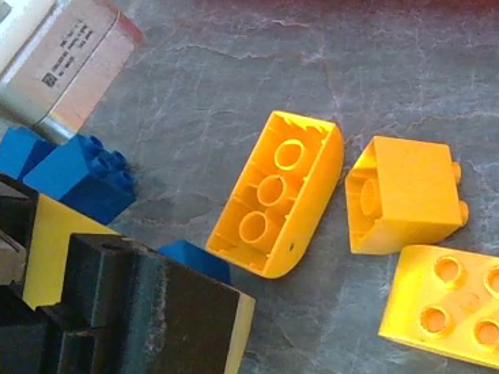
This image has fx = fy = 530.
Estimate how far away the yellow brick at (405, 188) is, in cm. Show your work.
Real span ≈ 3.7 cm
Endpoints: (401, 138), (410, 244)
Apparent span = √((410 − 401)² + (244 − 138)²) = 106 px
Depth = focal length × real span / apparent span = 530 × 3.7 / 106 = 18.5 cm
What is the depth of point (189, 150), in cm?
26.7
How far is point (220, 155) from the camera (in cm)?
25.6
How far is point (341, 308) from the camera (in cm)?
20.0
